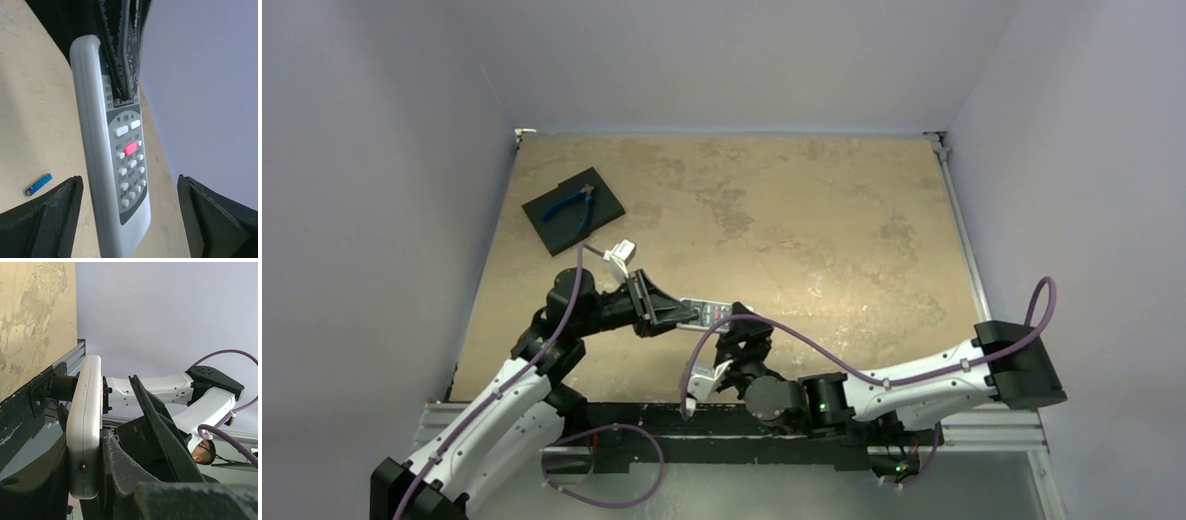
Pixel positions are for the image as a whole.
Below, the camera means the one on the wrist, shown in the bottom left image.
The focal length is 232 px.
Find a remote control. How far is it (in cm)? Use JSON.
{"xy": [84, 412], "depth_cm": 11.8}
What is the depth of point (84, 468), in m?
0.11
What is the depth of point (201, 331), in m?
0.70
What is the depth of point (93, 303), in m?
0.74
